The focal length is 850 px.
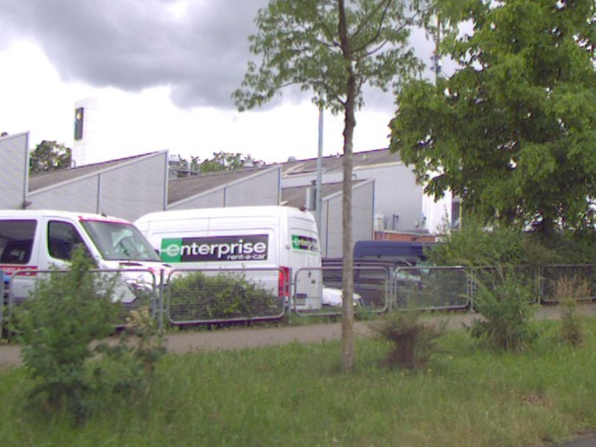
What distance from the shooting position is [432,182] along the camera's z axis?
24206 mm

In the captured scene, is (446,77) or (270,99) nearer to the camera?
(270,99)

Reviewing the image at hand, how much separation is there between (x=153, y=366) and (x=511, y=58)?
1402 centimetres

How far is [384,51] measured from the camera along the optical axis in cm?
800

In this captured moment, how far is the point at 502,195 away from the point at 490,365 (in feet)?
40.8

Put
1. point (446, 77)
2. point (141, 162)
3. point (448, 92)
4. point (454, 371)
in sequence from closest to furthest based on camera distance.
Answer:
point (454, 371) < point (448, 92) < point (446, 77) < point (141, 162)

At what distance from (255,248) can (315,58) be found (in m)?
10.2

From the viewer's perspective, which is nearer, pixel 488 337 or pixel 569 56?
pixel 488 337

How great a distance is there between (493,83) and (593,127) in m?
2.38

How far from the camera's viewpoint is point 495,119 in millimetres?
22212

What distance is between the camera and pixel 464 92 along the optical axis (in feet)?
69.1

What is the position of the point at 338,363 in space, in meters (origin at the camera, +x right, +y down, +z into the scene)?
(0.35, 1.19, 7.57)

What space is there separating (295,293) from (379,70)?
624 centimetres

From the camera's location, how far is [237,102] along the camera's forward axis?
27.9ft

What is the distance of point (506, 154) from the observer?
21.6m

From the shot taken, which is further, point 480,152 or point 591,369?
point 480,152

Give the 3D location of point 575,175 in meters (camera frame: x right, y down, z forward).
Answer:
(6.33, -1.06, 19.94)

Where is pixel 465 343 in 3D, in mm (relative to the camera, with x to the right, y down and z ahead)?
(1964, 1359, 10187)

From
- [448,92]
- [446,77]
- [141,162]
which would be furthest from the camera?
[141,162]

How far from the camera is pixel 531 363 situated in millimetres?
8691

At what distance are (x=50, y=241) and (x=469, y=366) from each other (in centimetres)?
894

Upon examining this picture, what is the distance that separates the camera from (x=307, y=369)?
7.69 meters

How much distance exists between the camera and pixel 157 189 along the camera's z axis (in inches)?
2047
